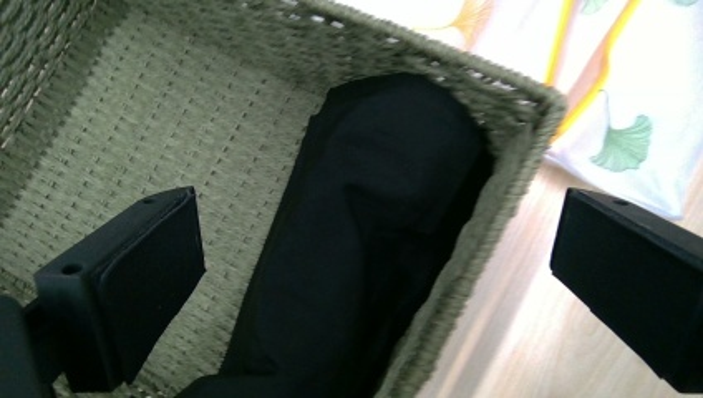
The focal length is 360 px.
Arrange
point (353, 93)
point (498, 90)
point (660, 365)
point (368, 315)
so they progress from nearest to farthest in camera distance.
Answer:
point (660, 365) → point (498, 90) → point (368, 315) → point (353, 93)

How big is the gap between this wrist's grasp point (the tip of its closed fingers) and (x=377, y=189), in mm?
50

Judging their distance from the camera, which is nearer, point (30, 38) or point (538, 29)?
point (538, 29)

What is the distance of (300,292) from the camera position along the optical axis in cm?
16.2

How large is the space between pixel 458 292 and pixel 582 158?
0.567 ft

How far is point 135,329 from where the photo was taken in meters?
0.07

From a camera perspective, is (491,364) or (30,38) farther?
(30,38)

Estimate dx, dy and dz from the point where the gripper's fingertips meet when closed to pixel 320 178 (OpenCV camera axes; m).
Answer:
(-0.024, -0.012, 0.056)

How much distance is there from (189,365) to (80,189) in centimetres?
17.3

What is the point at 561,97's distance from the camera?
0.14 m

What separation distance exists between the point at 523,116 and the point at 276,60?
17.2 cm

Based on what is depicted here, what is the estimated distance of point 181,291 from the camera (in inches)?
3.20

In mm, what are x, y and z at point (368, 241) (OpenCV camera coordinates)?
(8, 19, 167)

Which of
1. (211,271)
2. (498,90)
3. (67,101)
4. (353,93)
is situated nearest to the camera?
(498,90)

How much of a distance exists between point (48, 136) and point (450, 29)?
0.35m

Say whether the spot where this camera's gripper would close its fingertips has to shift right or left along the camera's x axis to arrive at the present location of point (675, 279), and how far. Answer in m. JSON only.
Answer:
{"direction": "right", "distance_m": 0.047}

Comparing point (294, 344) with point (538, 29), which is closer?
point (294, 344)

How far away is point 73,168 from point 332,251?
273 millimetres

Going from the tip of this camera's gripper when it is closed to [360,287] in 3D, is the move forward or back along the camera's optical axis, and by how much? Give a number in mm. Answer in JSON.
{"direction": "forward", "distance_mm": 53}

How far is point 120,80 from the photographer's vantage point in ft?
1.01

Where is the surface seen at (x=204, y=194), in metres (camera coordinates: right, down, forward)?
(-0.116, -0.004, 0.284)

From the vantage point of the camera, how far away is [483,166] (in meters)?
0.19

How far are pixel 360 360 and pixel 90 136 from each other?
0.29m

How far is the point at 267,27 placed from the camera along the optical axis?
0.691ft

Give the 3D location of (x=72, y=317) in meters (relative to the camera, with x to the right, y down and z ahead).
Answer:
(-0.044, 0.019, 0.056)

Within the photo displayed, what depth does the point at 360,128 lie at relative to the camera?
17.0cm

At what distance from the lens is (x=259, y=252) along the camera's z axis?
27.1cm
